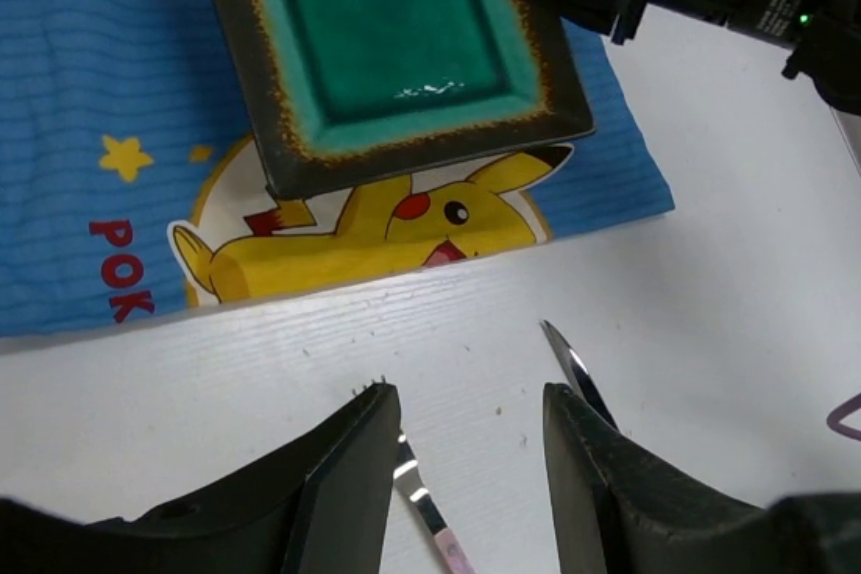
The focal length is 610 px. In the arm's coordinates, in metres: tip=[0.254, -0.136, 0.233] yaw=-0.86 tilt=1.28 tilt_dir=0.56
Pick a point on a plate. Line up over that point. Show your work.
Plate: pixel (390, 60)
Where the gripper would land: (304, 483)
Offset right in the image ≈ 0.013 m
Offset up in the image ≈ 0.236 m
Image right, in the arm's axes = (cos(yaw), sin(yaw)) = (cos(-0.86), sin(-0.86)) = (0.652, -0.758)
Image up, in the arm's axes = (-sin(yaw), cos(yaw)) = (0.758, 0.652)
Move = offset right × image right + offset up × image up = 0.013 × (0.652, -0.758) + 0.236 × (0.758, 0.652) = (0.187, 0.144) m
Target = tip + move = (0.254, -0.136) + (0.187, 0.144) = (0.441, 0.008) m
Distance to move = √(0.187² + 0.144²) = 0.236 m
Lined up before the move (within 0.02 m)? 0.236 ≥ 0.02, so no
